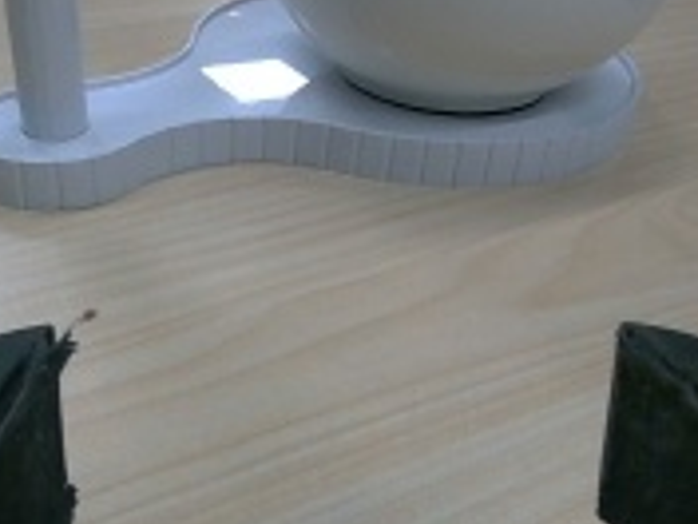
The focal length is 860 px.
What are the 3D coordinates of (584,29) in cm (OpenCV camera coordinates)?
(6.7, -6.6, 26.0)

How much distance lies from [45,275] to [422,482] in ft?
0.37

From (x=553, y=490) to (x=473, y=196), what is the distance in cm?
12.4

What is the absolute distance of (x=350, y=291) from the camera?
0.23 meters

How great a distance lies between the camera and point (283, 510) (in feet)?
0.54

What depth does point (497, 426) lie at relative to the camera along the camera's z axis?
0.628ft

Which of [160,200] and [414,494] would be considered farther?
[160,200]

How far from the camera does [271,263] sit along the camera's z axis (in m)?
0.23

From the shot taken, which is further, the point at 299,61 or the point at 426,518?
the point at 299,61

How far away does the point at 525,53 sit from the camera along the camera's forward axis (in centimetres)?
26.1

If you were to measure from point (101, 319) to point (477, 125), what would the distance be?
14.3 cm

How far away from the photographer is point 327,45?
28.2 centimetres

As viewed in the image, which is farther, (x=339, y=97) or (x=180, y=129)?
(x=339, y=97)

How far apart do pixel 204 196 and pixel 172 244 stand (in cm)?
2.9

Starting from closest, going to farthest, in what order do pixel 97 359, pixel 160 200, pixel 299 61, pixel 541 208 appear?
pixel 97 359
pixel 160 200
pixel 541 208
pixel 299 61

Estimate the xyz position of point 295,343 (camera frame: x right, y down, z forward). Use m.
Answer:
(-0.013, 0.020, 0.207)

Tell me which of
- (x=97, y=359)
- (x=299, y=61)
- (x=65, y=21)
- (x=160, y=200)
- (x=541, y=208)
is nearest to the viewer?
(x=97, y=359)

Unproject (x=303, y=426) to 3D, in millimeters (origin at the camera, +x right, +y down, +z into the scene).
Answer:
(-10, 36, 184)

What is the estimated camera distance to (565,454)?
0.609 feet

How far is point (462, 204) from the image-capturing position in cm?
27.5

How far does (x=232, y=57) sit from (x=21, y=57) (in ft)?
0.30

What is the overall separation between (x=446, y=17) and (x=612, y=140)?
9.4 centimetres

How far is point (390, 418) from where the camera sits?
18.9 cm
